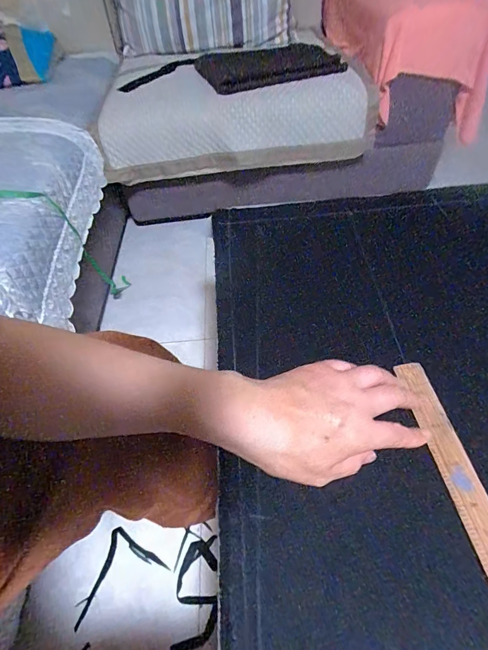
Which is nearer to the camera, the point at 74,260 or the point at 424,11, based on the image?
the point at 74,260

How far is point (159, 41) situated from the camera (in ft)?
5.101

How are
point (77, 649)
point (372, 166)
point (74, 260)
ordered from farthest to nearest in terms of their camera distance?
1. point (372, 166)
2. point (74, 260)
3. point (77, 649)

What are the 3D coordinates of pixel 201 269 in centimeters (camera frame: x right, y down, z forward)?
(-13.8, -17.7, 114.3)

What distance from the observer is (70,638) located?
59.1cm

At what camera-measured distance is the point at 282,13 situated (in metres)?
1.181

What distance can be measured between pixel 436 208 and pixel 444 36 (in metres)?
0.673

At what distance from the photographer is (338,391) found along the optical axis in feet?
0.948

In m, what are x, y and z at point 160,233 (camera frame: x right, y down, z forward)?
(-0.283, -0.312, 1.204)

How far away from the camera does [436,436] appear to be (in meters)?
0.321

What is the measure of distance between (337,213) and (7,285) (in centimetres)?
53.5

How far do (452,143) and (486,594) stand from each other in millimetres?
1204

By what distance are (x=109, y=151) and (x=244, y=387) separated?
0.888 metres

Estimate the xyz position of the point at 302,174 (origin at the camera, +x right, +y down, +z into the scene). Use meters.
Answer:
(0.180, -0.462, 1.089)

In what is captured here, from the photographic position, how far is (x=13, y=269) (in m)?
0.593

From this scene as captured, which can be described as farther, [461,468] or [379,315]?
[379,315]

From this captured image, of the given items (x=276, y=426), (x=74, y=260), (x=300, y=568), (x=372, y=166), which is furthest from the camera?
(x=372, y=166)

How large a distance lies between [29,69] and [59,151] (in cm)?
49.7

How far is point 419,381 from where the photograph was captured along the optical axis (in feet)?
1.194

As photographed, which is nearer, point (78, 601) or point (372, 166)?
point (78, 601)

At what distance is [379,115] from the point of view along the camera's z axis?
3.206 feet

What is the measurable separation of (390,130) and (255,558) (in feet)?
3.667

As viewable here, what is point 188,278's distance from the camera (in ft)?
3.739
